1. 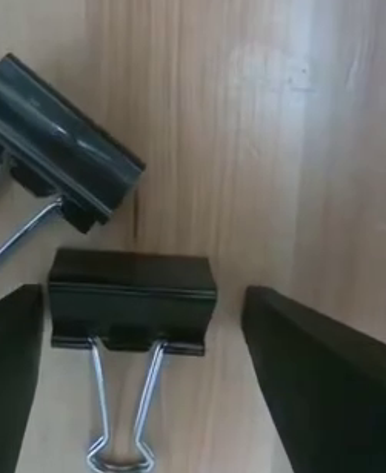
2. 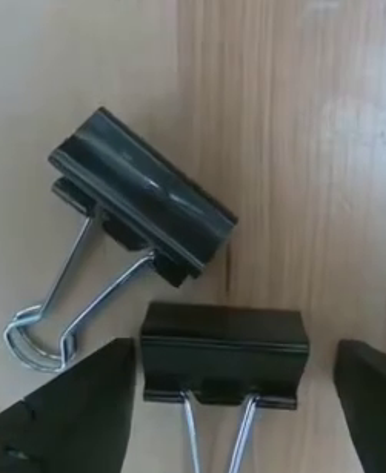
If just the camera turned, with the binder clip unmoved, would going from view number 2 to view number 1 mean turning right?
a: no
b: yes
b

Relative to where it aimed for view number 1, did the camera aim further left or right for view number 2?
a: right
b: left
b

